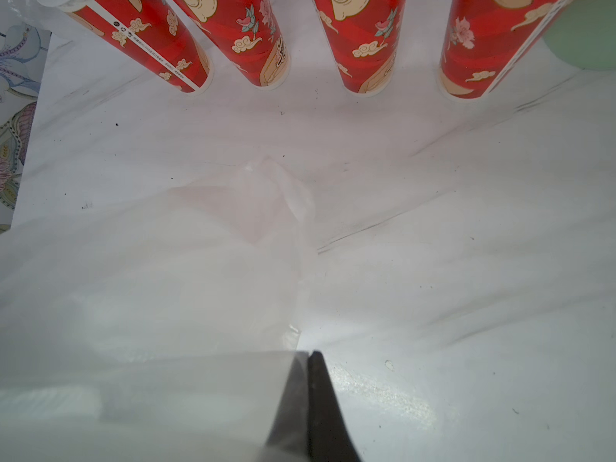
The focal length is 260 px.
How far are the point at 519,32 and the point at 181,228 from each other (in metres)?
0.381

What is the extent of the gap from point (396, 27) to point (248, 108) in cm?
19.9

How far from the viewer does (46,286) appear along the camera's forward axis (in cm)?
40.5

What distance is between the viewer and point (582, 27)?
214 mm

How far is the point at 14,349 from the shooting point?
0.397 m

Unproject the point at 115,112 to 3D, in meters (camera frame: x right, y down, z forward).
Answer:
(-0.306, -0.176, 0.403)

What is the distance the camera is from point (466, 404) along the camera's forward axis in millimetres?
251

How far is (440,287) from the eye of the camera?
0.262 metres

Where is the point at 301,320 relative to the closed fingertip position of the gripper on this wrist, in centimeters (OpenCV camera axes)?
(-0.8, 4.8, 20.3)

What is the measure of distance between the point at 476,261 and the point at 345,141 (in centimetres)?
17.9

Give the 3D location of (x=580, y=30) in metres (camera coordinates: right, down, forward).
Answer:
(0.235, -0.161, 0.217)

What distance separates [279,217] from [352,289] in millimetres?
116

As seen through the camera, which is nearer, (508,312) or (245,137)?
(508,312)

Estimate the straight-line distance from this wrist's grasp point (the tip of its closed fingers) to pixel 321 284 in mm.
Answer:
200

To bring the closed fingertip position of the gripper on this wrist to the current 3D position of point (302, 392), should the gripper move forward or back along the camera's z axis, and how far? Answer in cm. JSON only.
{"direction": "back", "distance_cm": 2.2}

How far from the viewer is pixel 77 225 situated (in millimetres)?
408

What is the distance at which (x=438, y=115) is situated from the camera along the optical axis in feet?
0.890

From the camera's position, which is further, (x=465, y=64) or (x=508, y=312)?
(x=508, y=312)

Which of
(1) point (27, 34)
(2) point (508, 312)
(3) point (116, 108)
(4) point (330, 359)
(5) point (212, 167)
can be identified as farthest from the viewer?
(1) point (27, 34)

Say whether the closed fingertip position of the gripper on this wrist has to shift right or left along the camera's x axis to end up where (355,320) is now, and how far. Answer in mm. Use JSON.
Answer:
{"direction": "right", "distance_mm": 51}

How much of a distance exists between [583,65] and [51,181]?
28.59 inches

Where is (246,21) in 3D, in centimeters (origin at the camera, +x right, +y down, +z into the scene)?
(-5.6, -17.6, 22.6)

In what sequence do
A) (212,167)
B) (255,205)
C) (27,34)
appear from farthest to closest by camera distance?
(27,34), (212,167), (255,205)

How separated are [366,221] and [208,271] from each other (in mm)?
209

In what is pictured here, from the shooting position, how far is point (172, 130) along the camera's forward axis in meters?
0.368

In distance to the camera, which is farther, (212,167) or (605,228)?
(212,167)

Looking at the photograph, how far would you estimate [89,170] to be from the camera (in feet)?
1.346
